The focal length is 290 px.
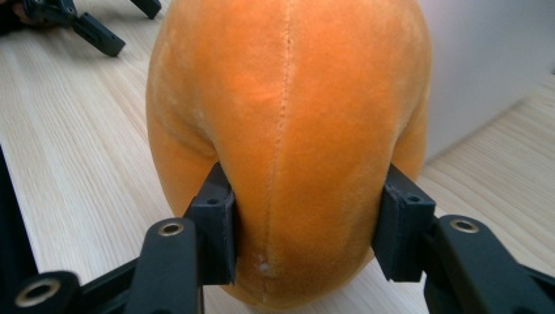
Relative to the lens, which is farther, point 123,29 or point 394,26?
point 123,29

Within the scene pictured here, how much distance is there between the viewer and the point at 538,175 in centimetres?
21.9

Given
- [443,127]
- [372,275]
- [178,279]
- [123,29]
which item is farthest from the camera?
[123,29]

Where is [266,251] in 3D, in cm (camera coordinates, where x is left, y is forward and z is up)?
(0.3, 7.4, -2.5)

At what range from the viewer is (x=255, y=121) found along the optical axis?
2.66 inches

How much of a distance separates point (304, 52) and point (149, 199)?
0.155 meters

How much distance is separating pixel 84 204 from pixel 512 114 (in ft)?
1.188

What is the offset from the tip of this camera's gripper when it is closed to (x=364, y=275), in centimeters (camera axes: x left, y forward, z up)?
(-4.1, 4.8, -6.1)

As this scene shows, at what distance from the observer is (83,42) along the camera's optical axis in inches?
11.85

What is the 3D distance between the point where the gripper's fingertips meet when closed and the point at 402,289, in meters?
0.101

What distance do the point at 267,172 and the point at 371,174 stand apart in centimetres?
2.7

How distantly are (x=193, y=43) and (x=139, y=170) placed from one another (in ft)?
0.483

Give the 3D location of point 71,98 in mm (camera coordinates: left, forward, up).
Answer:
(176, 241, 50)

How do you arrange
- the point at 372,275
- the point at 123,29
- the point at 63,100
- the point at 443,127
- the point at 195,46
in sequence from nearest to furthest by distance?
1. the point at 195,46
2. the point at 372,275
3. the point at 443,127
4. the point at 63,100
5. the point at 123,29

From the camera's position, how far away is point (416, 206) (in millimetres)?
70

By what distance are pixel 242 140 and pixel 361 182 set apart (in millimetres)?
32

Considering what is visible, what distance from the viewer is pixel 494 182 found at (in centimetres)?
21.1

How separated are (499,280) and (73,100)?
294mm

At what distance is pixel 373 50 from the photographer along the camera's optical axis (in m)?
0.068

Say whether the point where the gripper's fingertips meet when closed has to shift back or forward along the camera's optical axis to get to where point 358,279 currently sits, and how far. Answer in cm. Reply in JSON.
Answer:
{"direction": "forward", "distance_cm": 4.7}

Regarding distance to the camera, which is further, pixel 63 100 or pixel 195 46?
pixel 63 100

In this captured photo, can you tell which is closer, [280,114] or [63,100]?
[280,114]

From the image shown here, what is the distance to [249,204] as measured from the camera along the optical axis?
72 mm

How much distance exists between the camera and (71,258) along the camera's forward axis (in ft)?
0.509

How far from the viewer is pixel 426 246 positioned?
0.234 ft

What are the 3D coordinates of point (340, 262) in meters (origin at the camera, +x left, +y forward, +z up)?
(-0.018, 0.080, -0.030)

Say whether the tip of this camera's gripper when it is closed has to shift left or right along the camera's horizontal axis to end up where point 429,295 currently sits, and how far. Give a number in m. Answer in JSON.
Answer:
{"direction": "right", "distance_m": 0.029}
